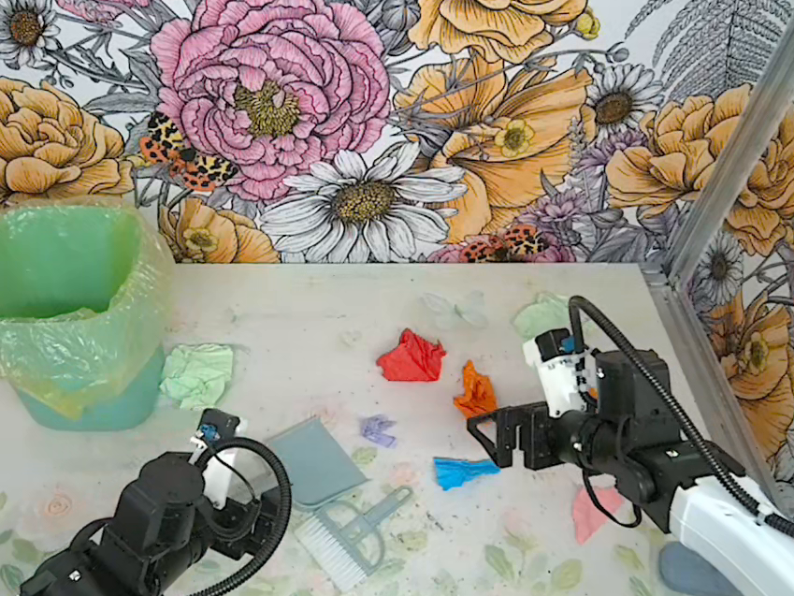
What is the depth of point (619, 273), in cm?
125.9
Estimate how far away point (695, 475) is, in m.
0.588
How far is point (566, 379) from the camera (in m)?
0.767
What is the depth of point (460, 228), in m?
1.215
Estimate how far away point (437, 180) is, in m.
1.135
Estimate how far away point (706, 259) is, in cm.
121.6
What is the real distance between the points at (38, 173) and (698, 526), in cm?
100.2
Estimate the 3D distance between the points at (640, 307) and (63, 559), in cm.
99.9
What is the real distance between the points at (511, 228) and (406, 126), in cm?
29.1
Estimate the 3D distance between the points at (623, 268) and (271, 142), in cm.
66.6
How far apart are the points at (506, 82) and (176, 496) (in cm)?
75.6
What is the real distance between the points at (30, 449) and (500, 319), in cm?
75.0
